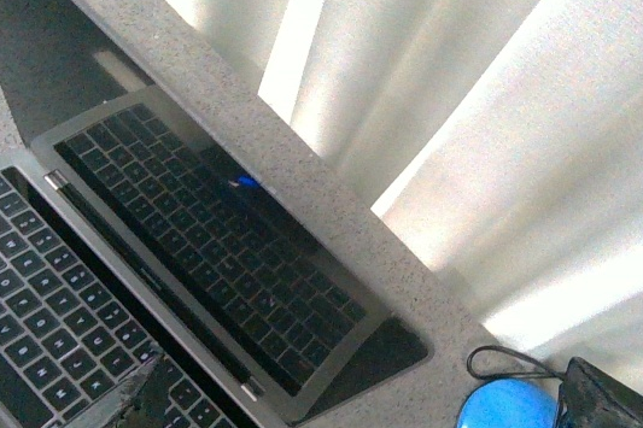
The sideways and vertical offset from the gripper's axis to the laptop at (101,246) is 170 mm left and 100 mm down.
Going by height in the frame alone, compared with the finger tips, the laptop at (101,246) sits higher.
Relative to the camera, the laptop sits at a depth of 357 mm.
